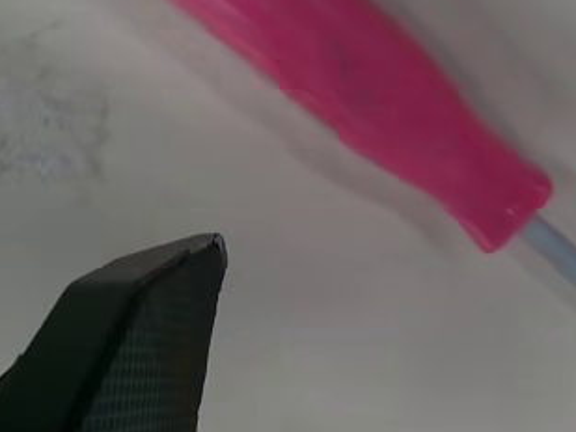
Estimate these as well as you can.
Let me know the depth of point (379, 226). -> approximately 0.132 m
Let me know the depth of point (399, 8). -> approximately 0.118 m
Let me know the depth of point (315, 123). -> approximately 0.126 m
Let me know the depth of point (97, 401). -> approximately 0.066 m
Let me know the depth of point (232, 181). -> approximately 0.130 m
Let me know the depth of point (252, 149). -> approximately 0.128 m
